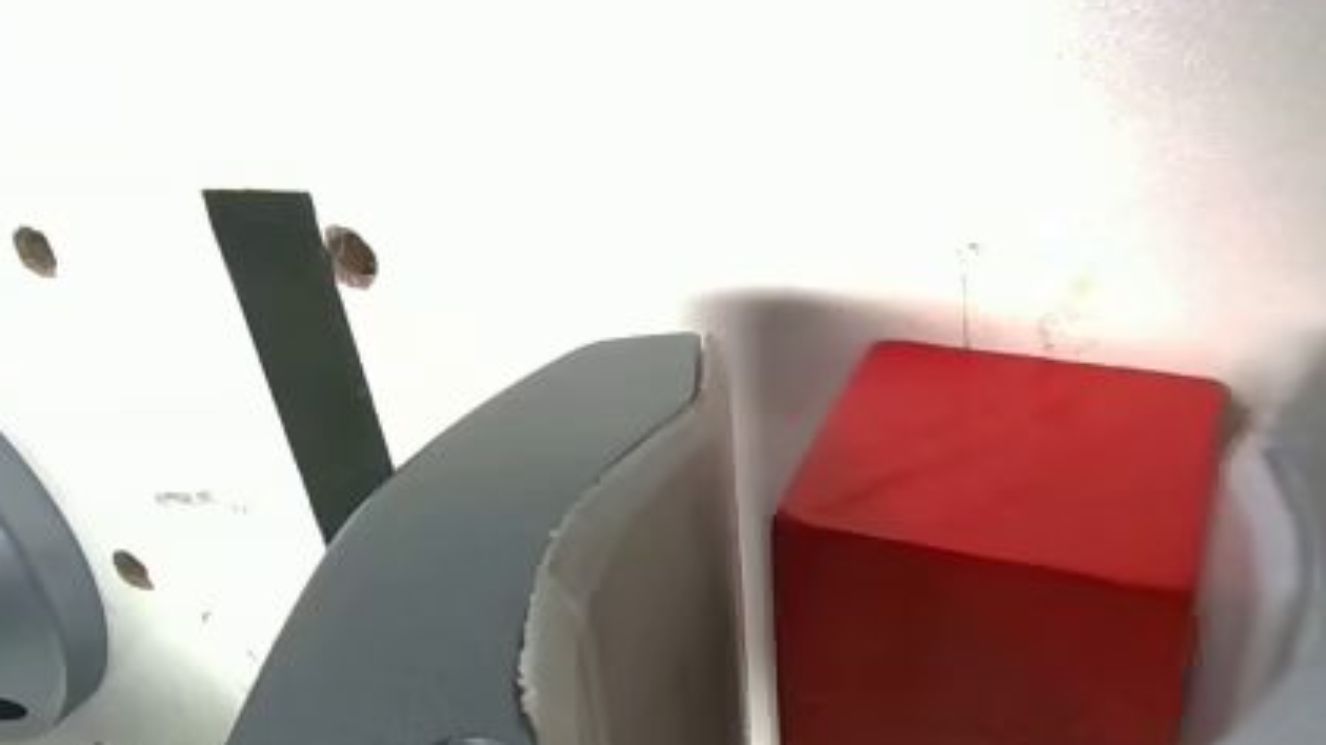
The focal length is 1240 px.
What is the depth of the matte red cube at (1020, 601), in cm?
11.2
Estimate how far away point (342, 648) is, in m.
0.08
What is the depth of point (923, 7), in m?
0.13
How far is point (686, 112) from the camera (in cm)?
14.5
